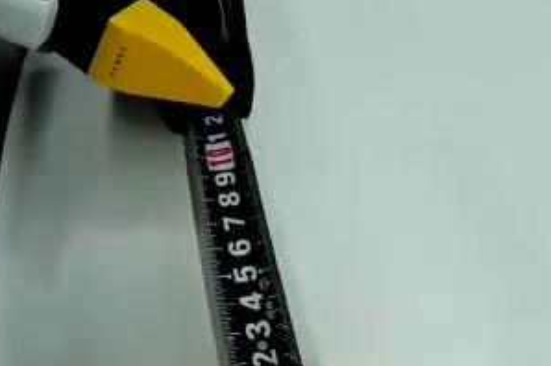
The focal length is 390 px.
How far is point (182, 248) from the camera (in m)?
0.151
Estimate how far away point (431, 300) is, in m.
0.139
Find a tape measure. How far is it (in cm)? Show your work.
Location: (248, 304)
Edge pixels: (206, 278), (274, 262)
Size in pixels = sqrt((274 - 206)**2 + (278 - 262)**2) = 70 px
Actual size ~ 2.3 cm
Distance from the camera = focal length * actual size / size in pixels = 390 * 2.3 / 70 = 12.8 cm
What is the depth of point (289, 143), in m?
0.169
